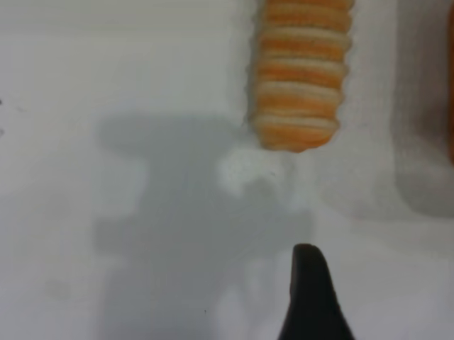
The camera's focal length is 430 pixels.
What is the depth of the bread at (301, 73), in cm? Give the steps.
Actual span ~ 5.6 cm
Endpoints: (254, 69), (344, 78)
Span in the image = sqrt((344 - 254)**2 + (78 - 69)**2) = 90 px
Depth = focal length * actual span / span in the image = 430 * 5.6 / 90 = 26.8 cm
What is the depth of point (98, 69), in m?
0.289
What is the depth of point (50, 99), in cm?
28.5
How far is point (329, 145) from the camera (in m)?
0.308
